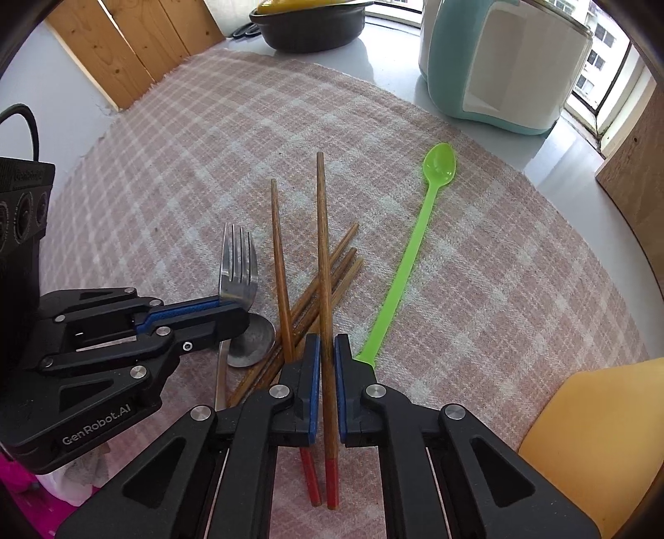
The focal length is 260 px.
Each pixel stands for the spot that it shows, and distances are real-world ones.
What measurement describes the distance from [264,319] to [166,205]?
152 millimetres

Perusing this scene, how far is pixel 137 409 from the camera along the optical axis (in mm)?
67

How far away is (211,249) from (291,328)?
0.09 metres

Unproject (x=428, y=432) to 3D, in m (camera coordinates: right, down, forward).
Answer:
(0.031, 0.048, 0.063)

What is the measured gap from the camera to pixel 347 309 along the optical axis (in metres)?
0.15

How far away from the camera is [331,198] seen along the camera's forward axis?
172 millimetres

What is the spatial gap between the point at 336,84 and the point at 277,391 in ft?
0.90

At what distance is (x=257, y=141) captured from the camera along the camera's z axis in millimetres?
200

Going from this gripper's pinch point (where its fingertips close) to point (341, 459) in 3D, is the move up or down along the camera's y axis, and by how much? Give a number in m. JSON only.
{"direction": "down", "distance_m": 0.074}

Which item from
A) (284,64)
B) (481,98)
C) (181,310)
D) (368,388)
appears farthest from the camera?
(284,64)

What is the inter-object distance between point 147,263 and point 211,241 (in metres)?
0.07

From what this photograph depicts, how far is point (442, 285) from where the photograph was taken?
14.5 cm

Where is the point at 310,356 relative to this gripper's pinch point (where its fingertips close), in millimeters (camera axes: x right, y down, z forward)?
(-8, -4, -30)

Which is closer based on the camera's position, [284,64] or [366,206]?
[366,206]

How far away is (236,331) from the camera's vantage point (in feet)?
0.42

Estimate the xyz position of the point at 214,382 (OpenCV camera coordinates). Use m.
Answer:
(-0.075, 0.071, 0.149)

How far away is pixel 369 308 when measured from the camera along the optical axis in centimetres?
14.8

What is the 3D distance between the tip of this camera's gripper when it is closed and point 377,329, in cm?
3.1

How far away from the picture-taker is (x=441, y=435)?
2.40 inches

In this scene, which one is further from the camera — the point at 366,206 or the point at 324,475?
the point at 366,206

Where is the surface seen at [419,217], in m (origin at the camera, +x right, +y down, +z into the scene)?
(0.059, -0.037, 0.152)

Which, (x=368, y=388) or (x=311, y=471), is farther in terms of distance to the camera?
(x=311, y=471)

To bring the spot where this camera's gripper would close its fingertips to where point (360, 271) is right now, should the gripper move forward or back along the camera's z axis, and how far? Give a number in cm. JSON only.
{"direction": "forward", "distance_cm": 2.6}

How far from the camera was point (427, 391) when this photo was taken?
0.426 ft

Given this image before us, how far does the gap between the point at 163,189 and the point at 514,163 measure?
1.079ft

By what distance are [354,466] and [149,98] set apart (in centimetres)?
58.1

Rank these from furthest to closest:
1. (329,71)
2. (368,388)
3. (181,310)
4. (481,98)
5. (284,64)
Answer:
(284,64), (329,71), (481,98), (181,310), (368,388)
